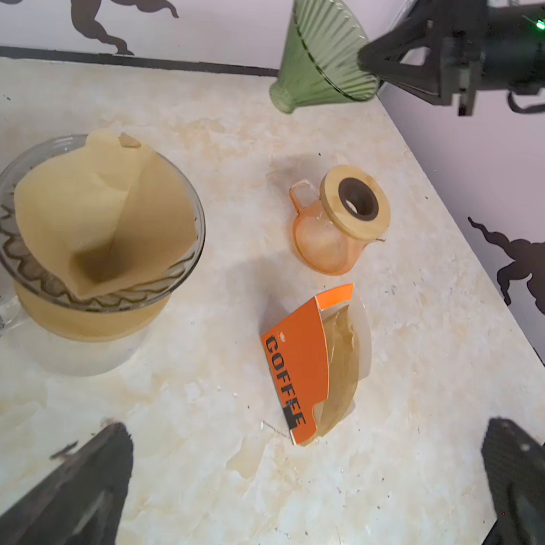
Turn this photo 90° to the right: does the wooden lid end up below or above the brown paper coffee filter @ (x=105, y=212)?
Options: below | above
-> below
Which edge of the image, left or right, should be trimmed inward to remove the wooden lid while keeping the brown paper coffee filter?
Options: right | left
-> right
